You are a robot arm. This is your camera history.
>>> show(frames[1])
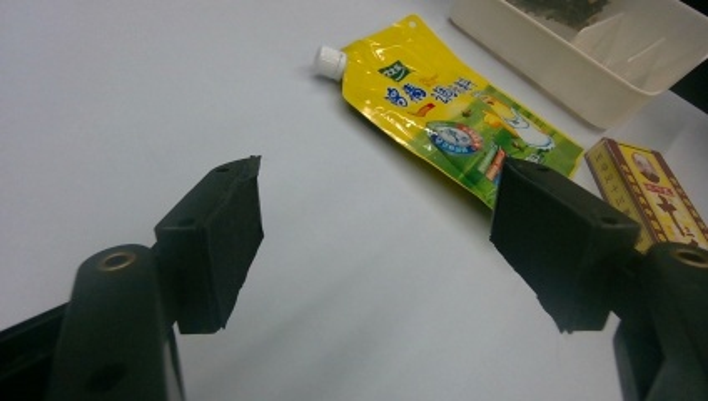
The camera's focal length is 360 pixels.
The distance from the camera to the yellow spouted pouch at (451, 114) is 27.7 cm.
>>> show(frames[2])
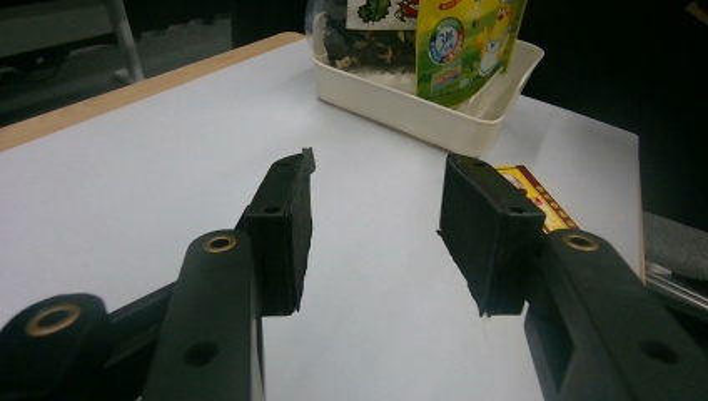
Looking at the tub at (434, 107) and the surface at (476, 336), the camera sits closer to the surface at (476, 336).
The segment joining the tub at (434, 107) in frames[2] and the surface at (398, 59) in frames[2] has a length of 10.4 cm.
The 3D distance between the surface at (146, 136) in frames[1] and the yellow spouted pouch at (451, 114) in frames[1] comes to 20.9 cm.
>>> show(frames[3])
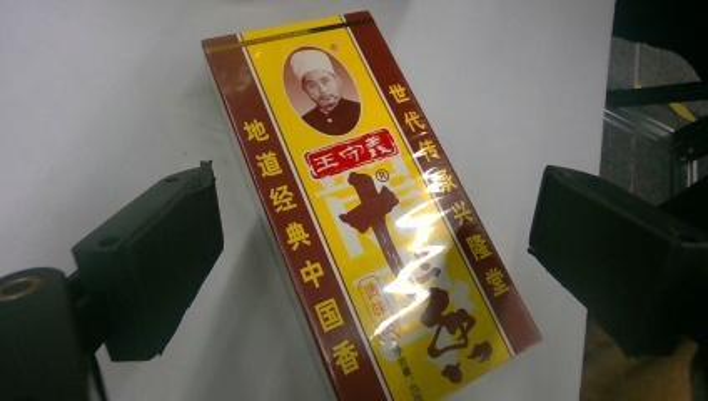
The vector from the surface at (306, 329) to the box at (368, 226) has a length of 3.1 cm.
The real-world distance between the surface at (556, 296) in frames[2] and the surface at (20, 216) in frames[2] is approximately 34.1 cm.
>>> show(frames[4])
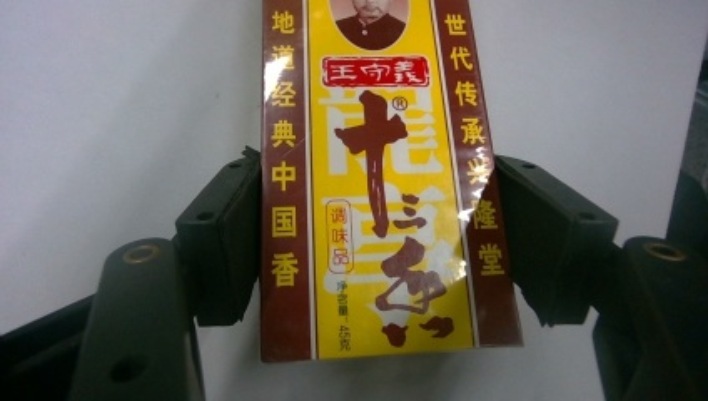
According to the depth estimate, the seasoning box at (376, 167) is 8.2 cm from the camera.
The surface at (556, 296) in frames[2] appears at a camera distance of 6.7 cm.
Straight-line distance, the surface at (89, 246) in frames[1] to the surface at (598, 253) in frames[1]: 19.2 cm.
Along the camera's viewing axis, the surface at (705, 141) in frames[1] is 41.0 cm out.
